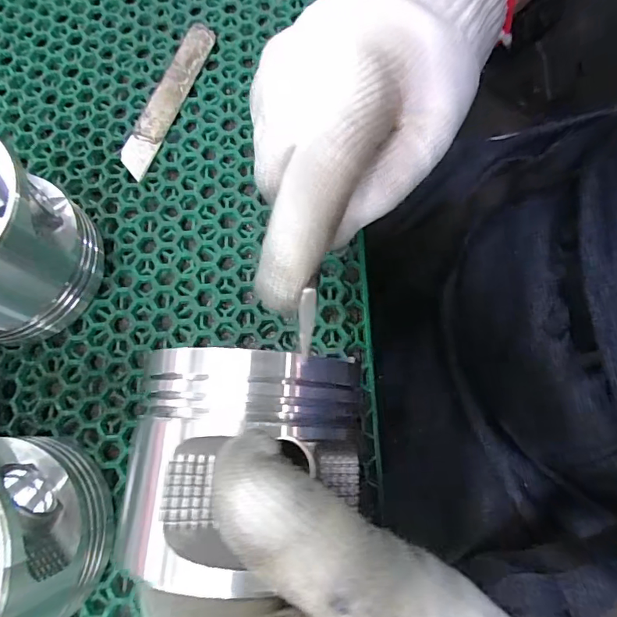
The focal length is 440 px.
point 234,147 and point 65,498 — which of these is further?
point 234,147

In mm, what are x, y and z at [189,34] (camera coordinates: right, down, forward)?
(-70, -163, 254)

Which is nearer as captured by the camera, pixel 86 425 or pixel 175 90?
pixel 86 425

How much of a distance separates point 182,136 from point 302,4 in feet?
0.38

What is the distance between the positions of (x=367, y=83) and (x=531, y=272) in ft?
0.68

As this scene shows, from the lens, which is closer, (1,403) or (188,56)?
(1,403)

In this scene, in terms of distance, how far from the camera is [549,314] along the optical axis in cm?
27.2

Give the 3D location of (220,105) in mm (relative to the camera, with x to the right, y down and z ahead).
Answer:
(-50, -117, 245)

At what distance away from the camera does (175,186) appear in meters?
0.23

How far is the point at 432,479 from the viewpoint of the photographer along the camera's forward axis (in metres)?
0.37

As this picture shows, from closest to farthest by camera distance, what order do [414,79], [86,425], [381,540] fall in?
[381,540]
[414,79]
[86,425]

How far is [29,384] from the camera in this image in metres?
0.21

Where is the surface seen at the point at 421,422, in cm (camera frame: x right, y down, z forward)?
(10.0, 10.0, 38.9)

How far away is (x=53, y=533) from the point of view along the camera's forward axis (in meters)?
0.17

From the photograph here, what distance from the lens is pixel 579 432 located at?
0.27 m

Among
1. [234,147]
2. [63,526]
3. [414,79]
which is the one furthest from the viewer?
[234,147]

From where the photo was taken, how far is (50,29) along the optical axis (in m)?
0.26

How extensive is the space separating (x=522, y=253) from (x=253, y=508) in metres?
0.26

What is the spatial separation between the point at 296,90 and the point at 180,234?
102 millimetres

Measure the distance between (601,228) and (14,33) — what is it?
35.6 centimetres

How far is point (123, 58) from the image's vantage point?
0.839 feet

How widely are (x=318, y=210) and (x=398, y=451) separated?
0.989 ft

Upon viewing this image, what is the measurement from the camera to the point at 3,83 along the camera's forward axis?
0.832ft
